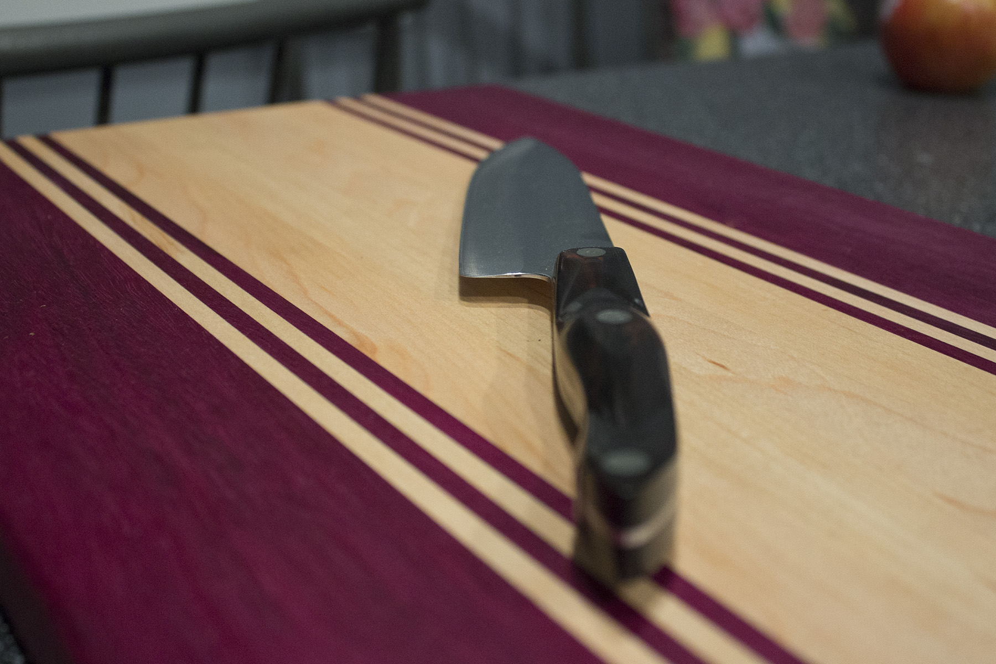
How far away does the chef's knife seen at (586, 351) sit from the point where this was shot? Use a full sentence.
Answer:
The camera depth at the chef's knife seen at (586, 351) is 39.3 centimeters.
